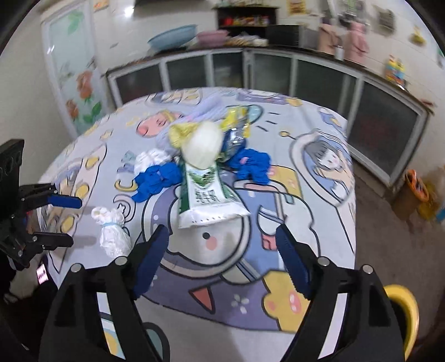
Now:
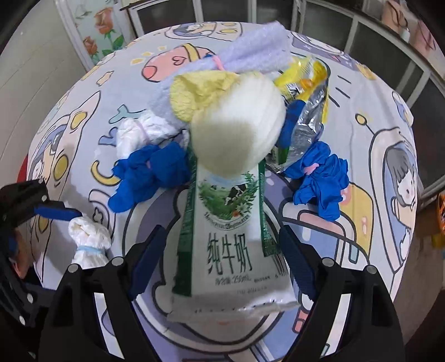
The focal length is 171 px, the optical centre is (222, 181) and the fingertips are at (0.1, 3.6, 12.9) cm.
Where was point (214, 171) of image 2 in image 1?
[194, 166]
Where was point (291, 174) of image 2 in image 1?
[233, 165]
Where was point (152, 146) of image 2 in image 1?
[159, 164]
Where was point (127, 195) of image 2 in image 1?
[145, 190]
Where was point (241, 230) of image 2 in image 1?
[211, 188]
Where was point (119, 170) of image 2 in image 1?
[139, 177]
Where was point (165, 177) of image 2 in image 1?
[168, 177]
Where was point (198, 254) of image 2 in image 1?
[191, 195]
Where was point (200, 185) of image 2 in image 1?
[188, 171]
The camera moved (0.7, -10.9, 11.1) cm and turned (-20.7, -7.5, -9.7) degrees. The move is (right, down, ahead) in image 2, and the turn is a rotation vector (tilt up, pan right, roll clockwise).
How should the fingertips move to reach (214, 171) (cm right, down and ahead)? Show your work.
Match in image 1: (194, 166)
Lens distortion: small
Corrected for the turn = (194, 166) rotated by (20.7, 7.5, 9.7) degrees = (224, 96)
Parallax in y = 96 − 171 = -75 px
Pixels from centre = 96 − 181 = -85 px
Depth = (focal length × move down − pixels from centre × move ahead) ÷ parallax = (171 × (-10.9) − (-85) × 11.1) ÷ (-75) = (-1863.9 − (-943.5)) ÷ (-75) = -920.4 ÷ (-75) = 12.3 cm
Right of the camera = (x − centre x) × depth ÷ focal length = (214 − 222) × 12.3 ÷ 171 = -0.6 cm
Down from the camera = (y − centre y) × depth ÷ focal length = (171 − 181) × 12.3 ÷ 171 = -0.7 cm
From the fingertips = (right, down, depth) − fingertips = (-0.6, -0.7, 12.3) − (0.1, 3.6, 12.9) = (-0.7, -4.3, -0.6) cm
Between the fingers? no
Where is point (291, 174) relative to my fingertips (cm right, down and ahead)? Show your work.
Match in image 1: (233, 165)
Lens distortion: small
Corrected for the turn = (233, 165) rotated by (20.7, 7.5, 9.7) degrees = (267, 101)
Parallax in y = 101 − 174 = -73 px
Pixels from centre = 101 − 181 = -80 px
Depth = (focal length × move down − pixels from centre × move ahead) ÷ parallax = (171 × (-10.9) − (-80) × 11.1) ÷ (-73) = (-1863.9 − (-888)) ÷ (-73) = -975.9 ÷ (-73) = 13.4 cm
Right of the camera ≈ 5.7 cm
Down from the camera ≈ -0.6 cm
From the fingertips = (right, down, depth) − fingertips = (5.7, -0.6, 13.4) − (0.1, 3.6, 12.9) = (5.6, -4.2, 0.5) cm
Between the fingers? no
